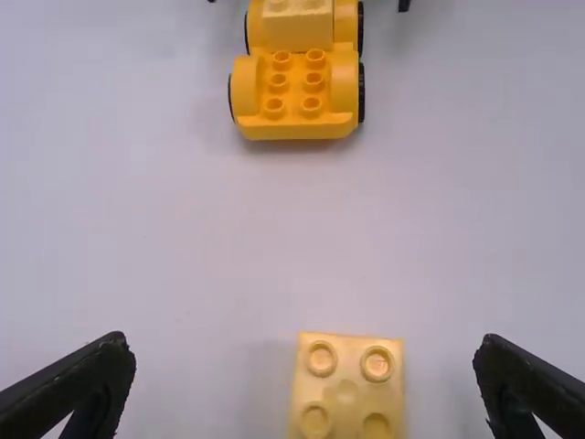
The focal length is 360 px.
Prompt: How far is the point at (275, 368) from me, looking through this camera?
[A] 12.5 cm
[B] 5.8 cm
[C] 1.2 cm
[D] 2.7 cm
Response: A

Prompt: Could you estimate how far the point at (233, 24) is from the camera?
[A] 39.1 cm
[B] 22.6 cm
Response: B

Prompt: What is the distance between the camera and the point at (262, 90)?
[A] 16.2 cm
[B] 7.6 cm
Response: A

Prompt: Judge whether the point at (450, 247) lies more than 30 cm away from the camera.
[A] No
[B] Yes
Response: A

